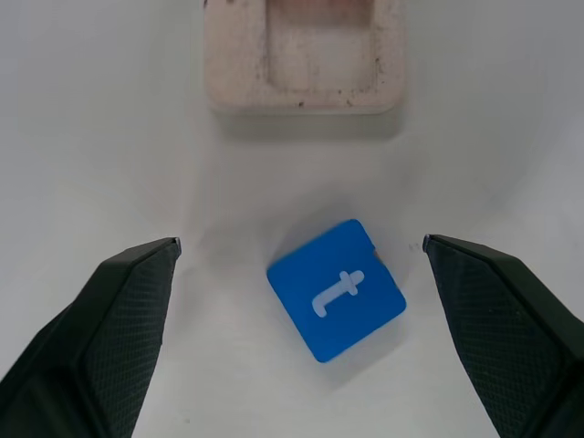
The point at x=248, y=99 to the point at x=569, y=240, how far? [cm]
11.5
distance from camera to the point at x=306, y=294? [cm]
10.3
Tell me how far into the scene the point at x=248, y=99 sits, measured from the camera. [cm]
10.1
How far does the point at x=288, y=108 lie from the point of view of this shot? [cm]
10.3
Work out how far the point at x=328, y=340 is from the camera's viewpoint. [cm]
10.2
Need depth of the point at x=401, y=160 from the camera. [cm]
11.5
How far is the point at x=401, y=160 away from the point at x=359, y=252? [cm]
3.4
